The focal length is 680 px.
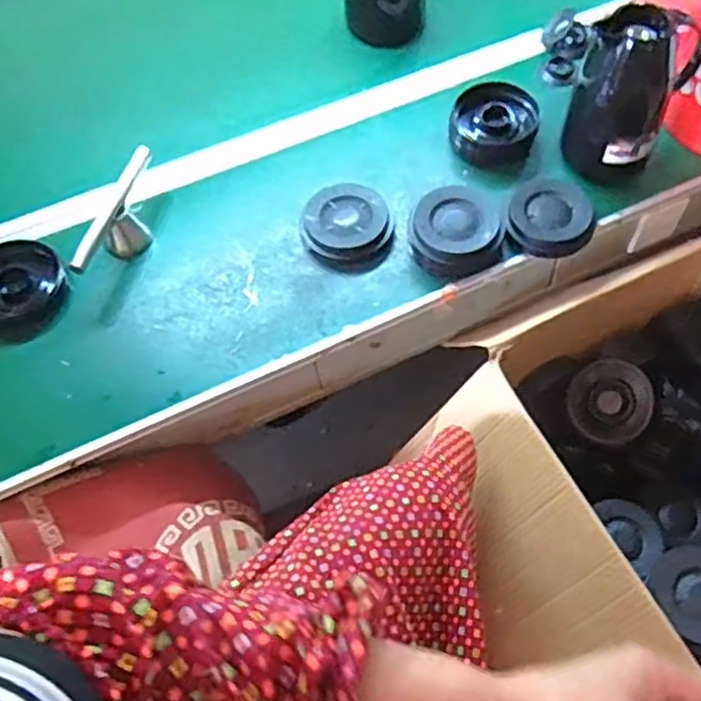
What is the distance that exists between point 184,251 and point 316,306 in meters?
0.205

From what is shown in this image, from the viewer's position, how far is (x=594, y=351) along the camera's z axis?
0.987 metres

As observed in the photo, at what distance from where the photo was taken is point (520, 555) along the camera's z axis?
788mm

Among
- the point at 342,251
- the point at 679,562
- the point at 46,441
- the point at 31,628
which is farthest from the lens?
the point at 342,251

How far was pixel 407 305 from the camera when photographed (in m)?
0.877

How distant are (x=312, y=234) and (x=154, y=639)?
0.688m

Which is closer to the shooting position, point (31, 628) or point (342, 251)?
point (31, 628)

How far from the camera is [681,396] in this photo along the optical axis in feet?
3.142

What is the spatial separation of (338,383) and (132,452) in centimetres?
30.1

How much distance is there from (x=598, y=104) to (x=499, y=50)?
0.935 ft

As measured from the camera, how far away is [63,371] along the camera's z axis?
872 millimetres

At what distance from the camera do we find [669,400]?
0.962 meters

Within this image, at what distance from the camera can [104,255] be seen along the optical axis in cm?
95.4

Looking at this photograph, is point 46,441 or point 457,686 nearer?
point 457,686

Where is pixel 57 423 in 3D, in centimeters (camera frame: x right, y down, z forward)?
(-34.1, 8.9, 84.4)

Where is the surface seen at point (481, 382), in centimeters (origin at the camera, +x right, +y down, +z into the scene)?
(16.9, 4.1, 86.4)

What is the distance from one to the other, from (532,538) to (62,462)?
1.811 feet

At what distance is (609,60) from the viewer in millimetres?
856

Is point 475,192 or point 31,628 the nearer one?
point 31,628

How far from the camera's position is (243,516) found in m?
0.896

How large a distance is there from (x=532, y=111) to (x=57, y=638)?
924mm

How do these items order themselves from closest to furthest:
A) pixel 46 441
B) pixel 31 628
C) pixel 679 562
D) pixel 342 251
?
pixel 31 628 < pixel 679 562 < pixel 46 441 < pixel 342 251

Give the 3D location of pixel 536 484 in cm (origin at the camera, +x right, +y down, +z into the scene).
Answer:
(22.3, 16.1, 79.2)
